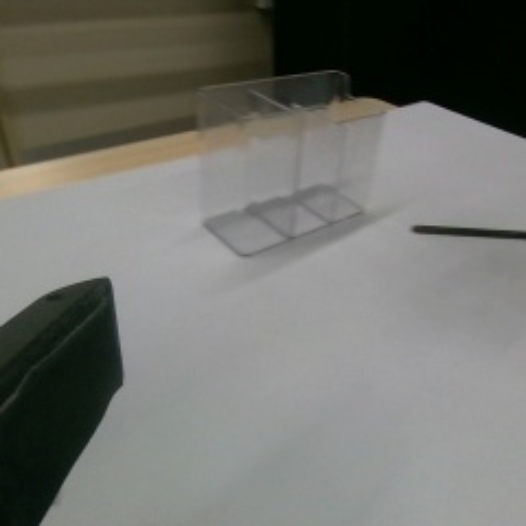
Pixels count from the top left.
will need to grip the organizer, how wide is it
(A) 13.1 centimetres
(B) 6.7 centimetres
(C) 25.4 centimetres
(D) 49.3 centimetres
Answer: A
